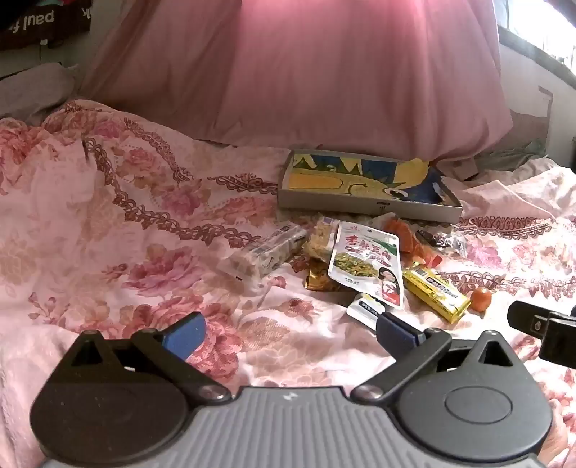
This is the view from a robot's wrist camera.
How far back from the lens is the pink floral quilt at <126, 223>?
42.7 centimeters

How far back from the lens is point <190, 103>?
79.3 centimeters

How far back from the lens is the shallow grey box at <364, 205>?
44.8 centimeters

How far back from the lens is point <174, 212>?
47.2 centimeters

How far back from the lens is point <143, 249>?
38.1 centimeters

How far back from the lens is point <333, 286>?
33.2 centimeters

